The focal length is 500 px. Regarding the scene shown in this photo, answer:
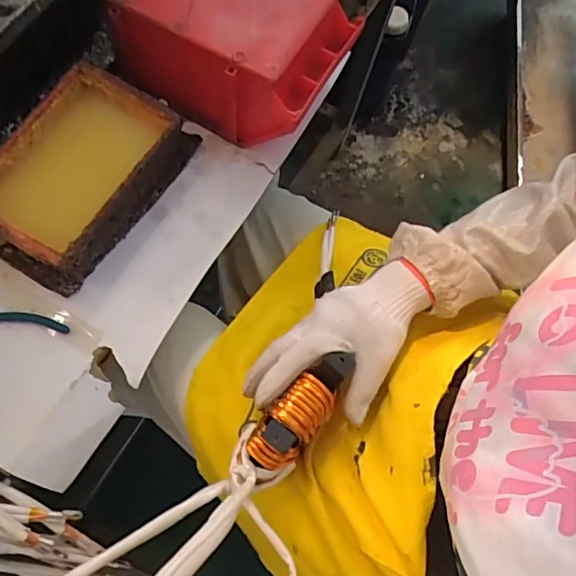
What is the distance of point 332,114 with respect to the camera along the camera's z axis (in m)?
1.40

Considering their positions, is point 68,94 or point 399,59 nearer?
point 68,94

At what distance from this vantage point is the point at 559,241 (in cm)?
42.1

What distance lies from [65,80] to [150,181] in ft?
0.46

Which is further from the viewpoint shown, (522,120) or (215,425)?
(522,120)

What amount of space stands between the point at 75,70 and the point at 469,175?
130.1 centimetres

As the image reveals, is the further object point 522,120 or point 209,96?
point 522,120

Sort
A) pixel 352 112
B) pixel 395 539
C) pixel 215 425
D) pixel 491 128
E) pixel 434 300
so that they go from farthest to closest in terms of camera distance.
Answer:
pixel 491 128, pixel 352 112, pixel 215 425, pixel 434 300, pixel 395 539

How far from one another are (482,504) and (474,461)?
0.077 ft

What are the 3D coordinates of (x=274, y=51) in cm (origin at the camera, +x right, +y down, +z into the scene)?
(-1.5, -22.9, 49.6)

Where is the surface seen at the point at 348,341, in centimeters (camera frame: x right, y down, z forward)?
(4.9, 4.5, 42.6)

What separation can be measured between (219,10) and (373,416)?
413 mm

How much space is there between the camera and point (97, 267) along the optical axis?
1.700 feet

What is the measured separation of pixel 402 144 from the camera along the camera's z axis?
158.6 cm

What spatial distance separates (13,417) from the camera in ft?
1.52

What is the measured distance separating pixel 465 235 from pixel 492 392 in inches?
7.55

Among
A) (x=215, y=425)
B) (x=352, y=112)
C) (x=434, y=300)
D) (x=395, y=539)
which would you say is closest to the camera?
(x=395, y=539)

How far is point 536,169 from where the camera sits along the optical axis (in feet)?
4.73

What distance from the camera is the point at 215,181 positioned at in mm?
567

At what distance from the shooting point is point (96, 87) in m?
0.53

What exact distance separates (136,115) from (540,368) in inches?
17.56

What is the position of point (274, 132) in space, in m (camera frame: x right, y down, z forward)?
(-0.016, -0.162, 0.531)

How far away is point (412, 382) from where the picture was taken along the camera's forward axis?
0.43 metres
